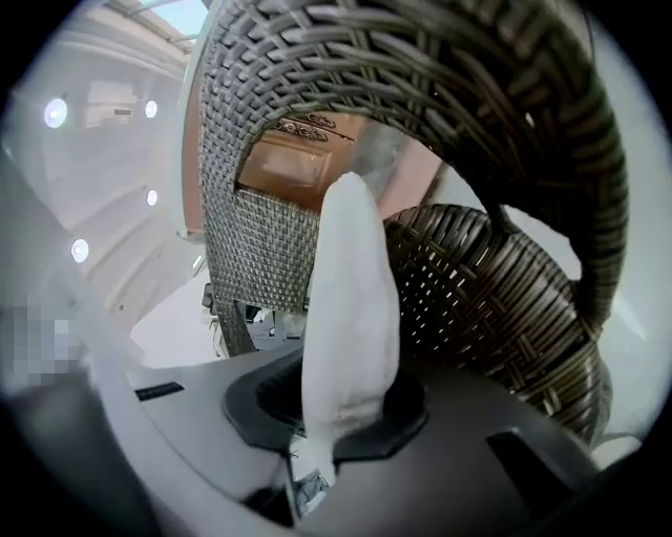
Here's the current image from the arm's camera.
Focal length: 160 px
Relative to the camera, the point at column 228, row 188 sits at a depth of 215 millimeters.
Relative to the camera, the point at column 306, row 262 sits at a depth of 315 millimeters.
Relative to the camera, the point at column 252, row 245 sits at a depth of 296 millimeters.
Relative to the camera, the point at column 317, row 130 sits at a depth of 258 millimeters.
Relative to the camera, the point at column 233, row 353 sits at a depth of 331 millimeters.
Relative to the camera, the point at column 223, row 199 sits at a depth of 234 millimeters.
